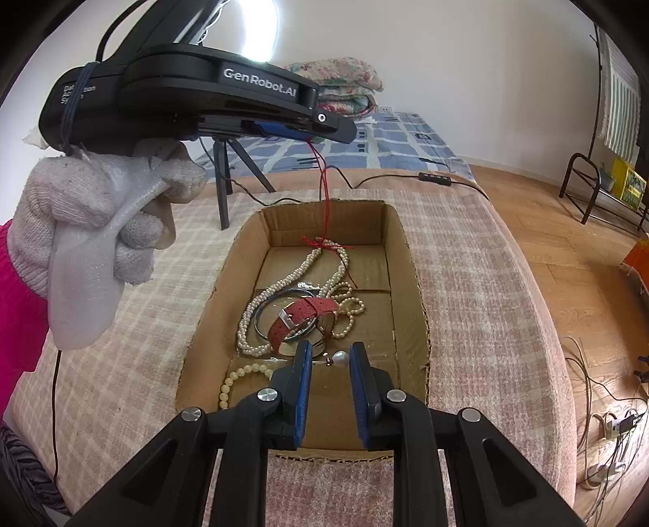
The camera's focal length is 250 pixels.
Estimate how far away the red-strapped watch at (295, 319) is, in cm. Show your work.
Real size ≈ 6.1 cm
Edges: (267, 337), (330, 298)
Size in pixels = √((330 - 267)² + (337 - 298)²) = 74 px
Depth = focal length × real size / size in pixels = 250 × 6.1 / 74 = 20.6 cm
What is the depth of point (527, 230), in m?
0.852
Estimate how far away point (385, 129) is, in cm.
86.5
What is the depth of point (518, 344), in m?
0.198
